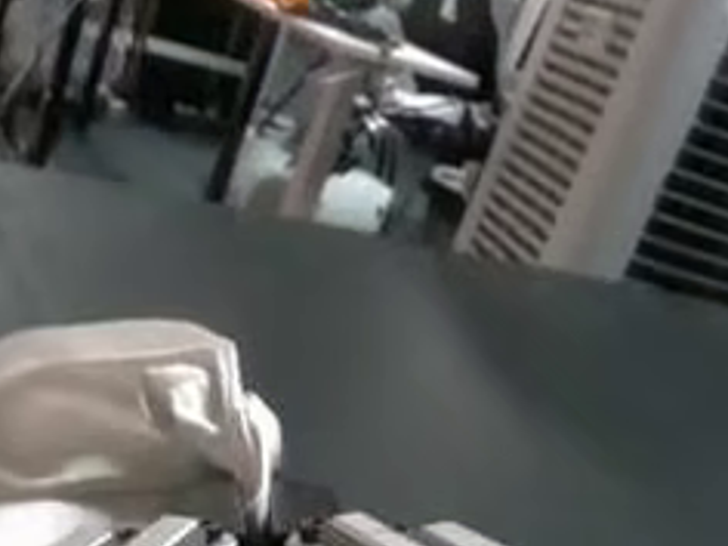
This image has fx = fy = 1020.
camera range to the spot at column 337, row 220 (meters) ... 3.08
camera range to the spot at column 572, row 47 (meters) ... 1.57
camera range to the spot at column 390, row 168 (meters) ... 3.45
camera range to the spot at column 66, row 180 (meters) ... 0.60
